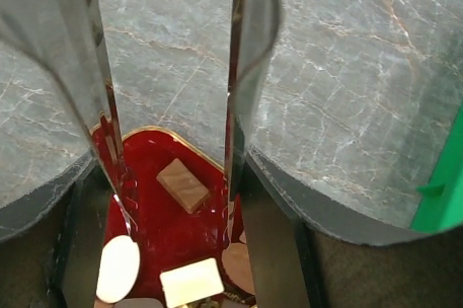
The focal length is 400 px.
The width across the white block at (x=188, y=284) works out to 0.8 inches.
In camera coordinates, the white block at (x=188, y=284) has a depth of 9.7 inches.
